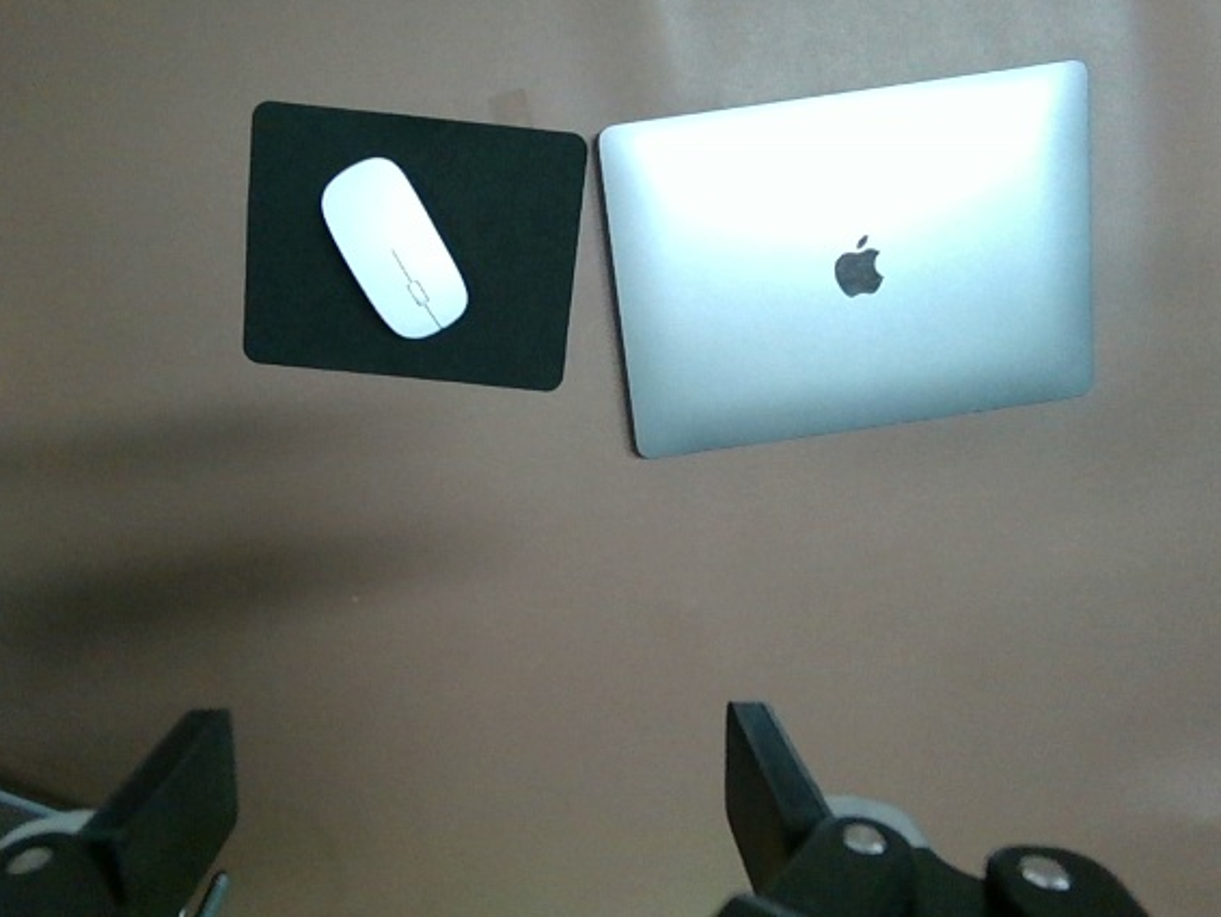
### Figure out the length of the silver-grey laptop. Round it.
I'd put the silver-grey laptop at 0.30 m.

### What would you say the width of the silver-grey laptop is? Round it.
About 0.21 m, judging by the image.

